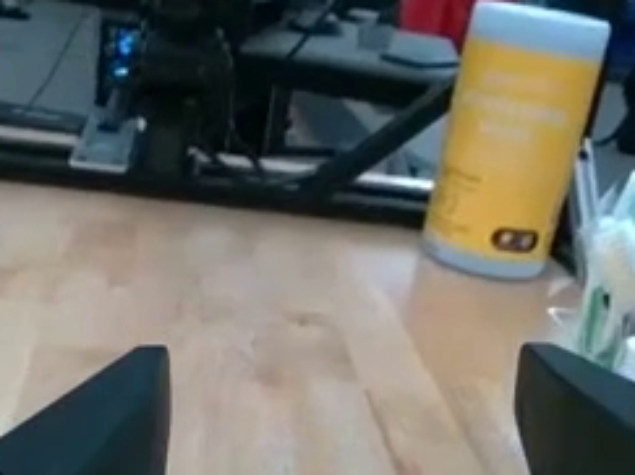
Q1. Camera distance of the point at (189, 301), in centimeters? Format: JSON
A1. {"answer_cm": 56.1}

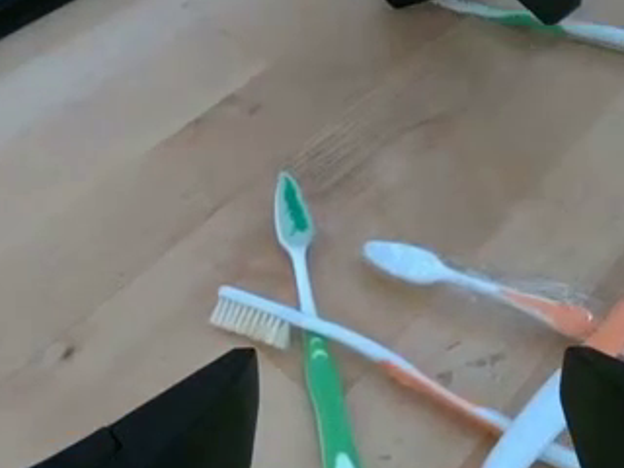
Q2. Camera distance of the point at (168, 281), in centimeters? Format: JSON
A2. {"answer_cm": 25.5}

